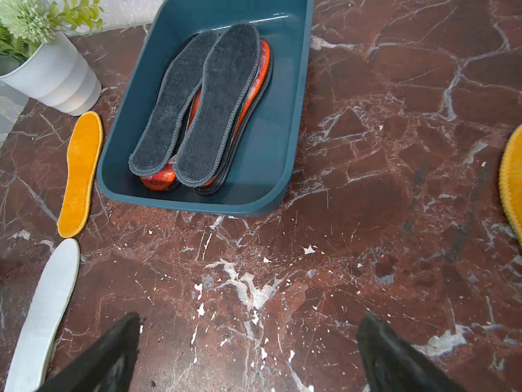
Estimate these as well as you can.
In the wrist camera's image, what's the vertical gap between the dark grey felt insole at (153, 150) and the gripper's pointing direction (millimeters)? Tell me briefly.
Should be 7mm up.

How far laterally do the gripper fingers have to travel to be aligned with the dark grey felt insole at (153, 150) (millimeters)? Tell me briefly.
For the dark grey felt insole at (153, 150): 131mm left.

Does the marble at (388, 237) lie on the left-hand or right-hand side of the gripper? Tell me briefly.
Hmm, right.

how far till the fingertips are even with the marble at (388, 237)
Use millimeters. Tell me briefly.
126mm from the fingertips.

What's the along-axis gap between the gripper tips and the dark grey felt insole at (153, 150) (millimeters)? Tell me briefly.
Approx. 233mm.

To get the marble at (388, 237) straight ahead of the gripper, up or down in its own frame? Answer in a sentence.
In the end effector's frame, the vertical direction toward the marble at (388, 237) is down.

